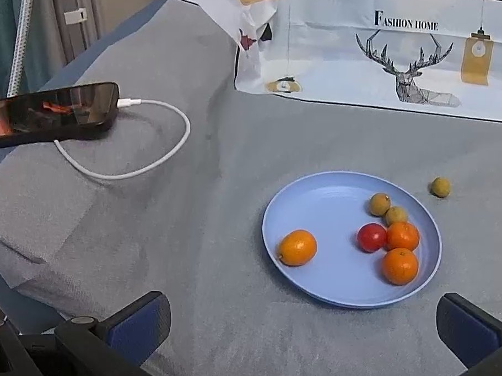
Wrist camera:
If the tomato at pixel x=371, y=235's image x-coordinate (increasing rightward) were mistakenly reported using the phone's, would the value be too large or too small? Too small.
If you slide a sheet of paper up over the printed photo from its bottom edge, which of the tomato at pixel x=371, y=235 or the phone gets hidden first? The tomato.
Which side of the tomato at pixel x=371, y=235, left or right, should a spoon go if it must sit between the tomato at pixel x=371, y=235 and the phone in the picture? Left.
